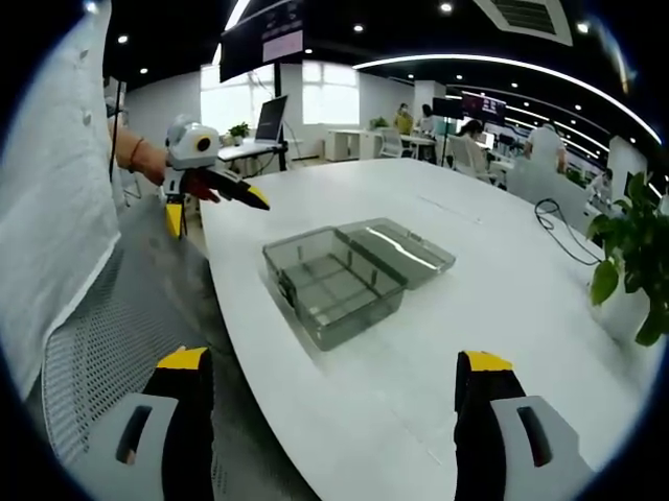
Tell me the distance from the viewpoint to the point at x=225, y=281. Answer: About 0.304 m
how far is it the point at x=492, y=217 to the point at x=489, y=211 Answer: About 0.054 m
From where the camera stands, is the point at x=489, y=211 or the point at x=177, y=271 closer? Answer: The point at x=177, y=271
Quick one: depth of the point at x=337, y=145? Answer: About 4.491 m
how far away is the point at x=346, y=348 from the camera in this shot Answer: About 0.219 m
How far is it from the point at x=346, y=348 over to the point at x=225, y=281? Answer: About 0.206 m
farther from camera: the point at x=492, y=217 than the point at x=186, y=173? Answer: Yes
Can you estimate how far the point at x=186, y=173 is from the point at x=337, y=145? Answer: About 4.822 m
